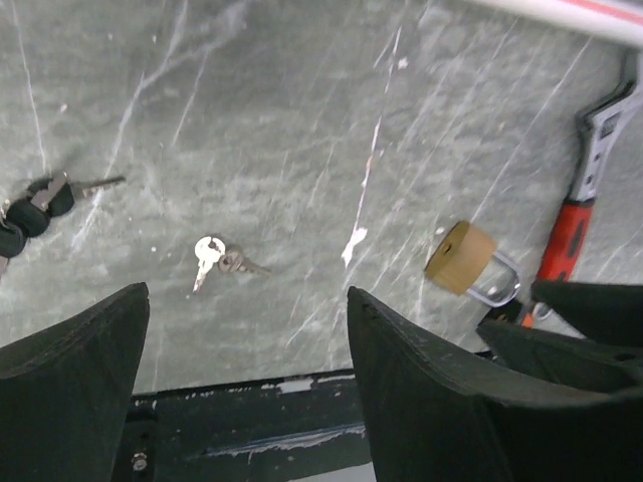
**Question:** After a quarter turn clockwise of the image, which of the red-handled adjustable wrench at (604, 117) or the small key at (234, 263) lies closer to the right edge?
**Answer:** The red-handled adjustable wrench

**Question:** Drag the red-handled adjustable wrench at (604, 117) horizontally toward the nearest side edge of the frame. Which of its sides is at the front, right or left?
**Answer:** Right

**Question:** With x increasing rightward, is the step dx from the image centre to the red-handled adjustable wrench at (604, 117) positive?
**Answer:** Yes

